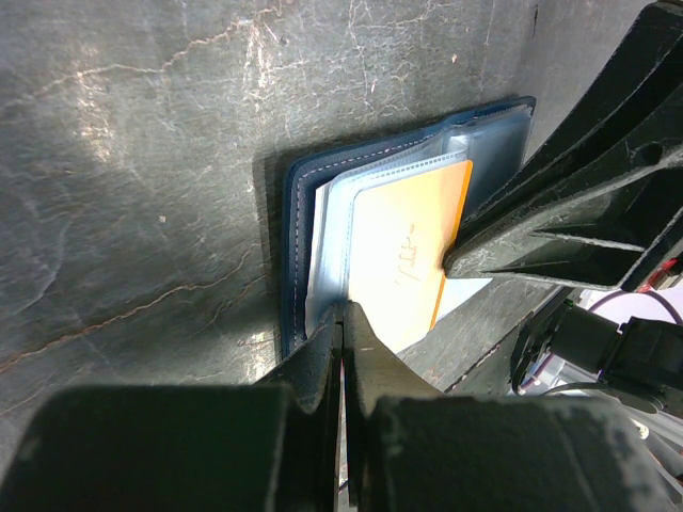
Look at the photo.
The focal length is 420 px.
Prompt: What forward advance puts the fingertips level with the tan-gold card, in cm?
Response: 2.3 cm or so.

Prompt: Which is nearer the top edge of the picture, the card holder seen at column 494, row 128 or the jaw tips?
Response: The card holder seen at column 494, row 128 is closer to the top edge than the jaw tips.

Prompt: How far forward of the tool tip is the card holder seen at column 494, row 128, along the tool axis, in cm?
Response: Roughly 7.1 cm.

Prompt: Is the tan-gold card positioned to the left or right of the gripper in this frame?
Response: Right, that's it.

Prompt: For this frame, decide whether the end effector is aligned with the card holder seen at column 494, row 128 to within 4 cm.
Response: No.

